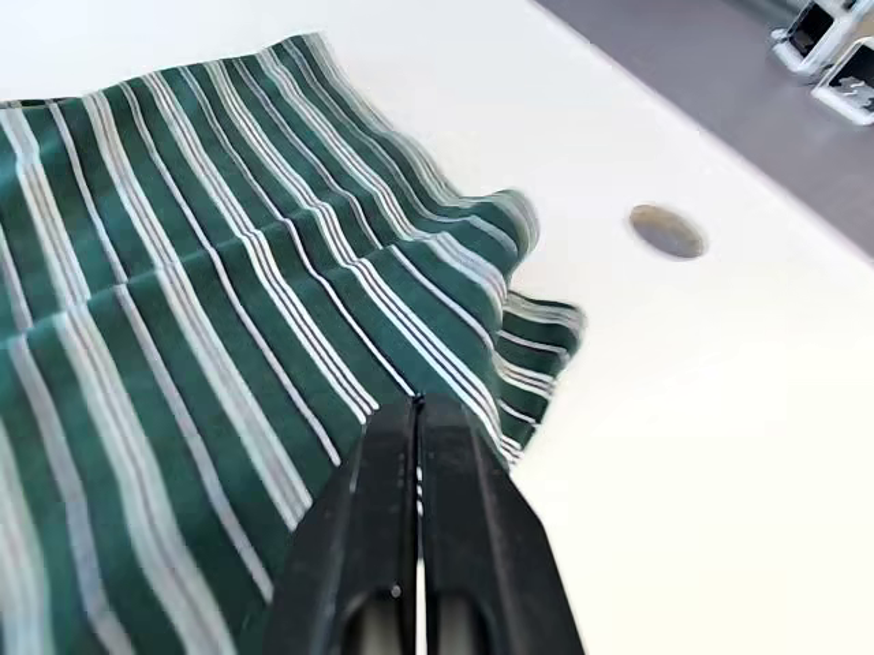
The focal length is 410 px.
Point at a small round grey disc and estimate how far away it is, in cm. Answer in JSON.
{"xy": [668, 231], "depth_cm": 26.0}
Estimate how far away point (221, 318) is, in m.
0.169
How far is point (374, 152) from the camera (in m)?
0.238
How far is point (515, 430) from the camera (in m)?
0.170
